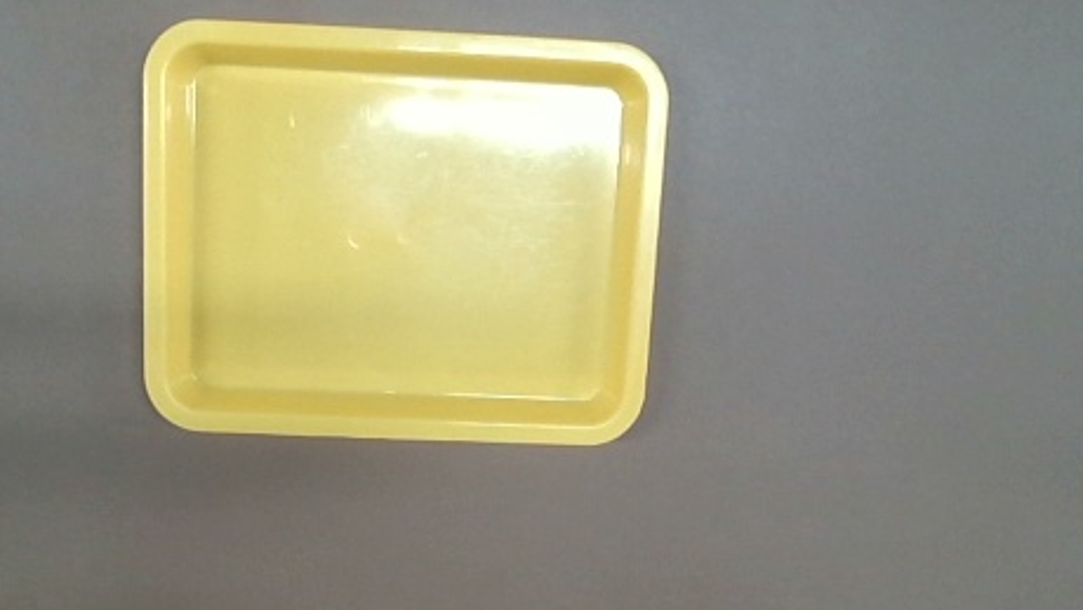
Does a 68 cm opening suffice to grasp the yellow tray across its width? Return a boolean. Answer: true
